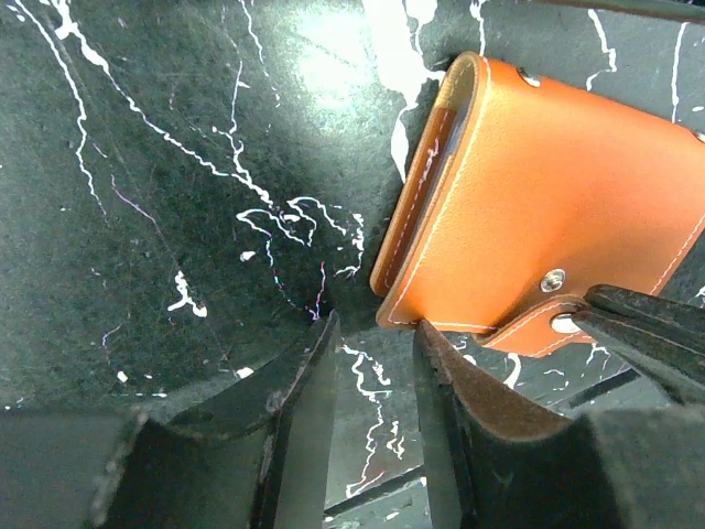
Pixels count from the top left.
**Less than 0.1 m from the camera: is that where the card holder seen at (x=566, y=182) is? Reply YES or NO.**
NO

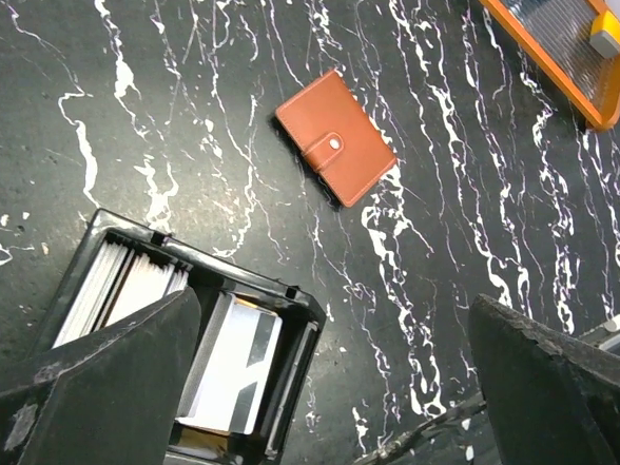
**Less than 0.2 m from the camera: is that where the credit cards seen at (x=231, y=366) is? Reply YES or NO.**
NO

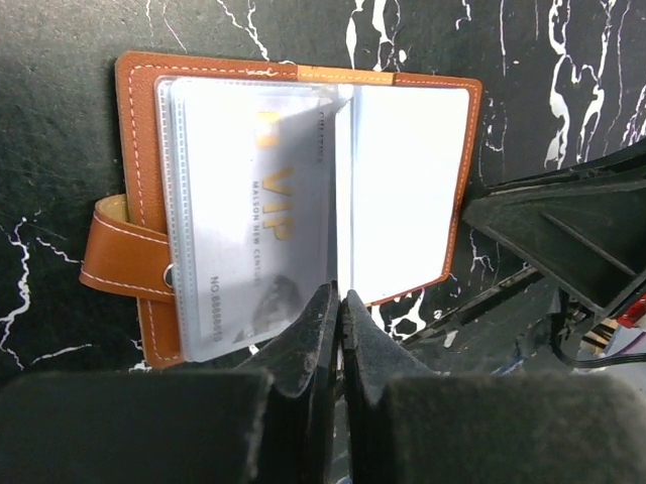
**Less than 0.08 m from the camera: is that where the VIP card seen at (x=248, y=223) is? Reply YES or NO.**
NO

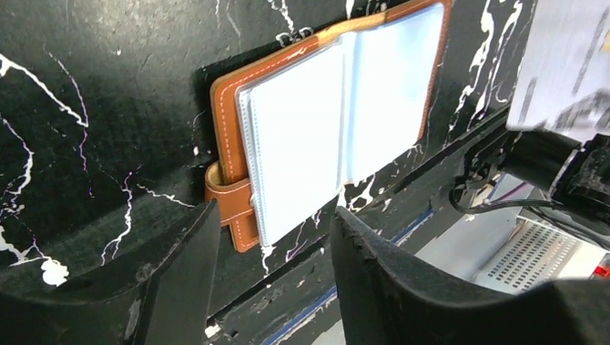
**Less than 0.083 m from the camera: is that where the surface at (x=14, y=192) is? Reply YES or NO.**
NO

